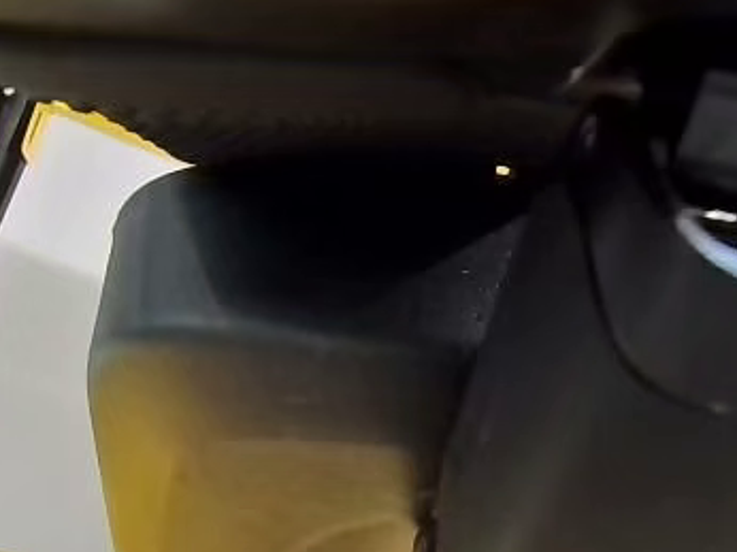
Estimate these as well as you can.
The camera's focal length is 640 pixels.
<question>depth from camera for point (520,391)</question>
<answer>0.067 metres.</answer>
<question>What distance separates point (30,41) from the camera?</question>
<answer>0.058 metres.</answer>
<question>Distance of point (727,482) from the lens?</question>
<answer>0.060 metres.</answer>
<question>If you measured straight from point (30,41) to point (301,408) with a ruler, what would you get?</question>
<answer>0.047 metres.</answer>
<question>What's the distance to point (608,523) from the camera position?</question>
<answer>0.065 metres.</answer>
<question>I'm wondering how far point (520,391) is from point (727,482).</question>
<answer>0.021 metres.</answer>
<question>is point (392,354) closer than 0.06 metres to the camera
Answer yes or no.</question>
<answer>No.</answer>
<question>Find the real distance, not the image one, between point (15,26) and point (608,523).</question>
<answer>0.072 metres.</answer>
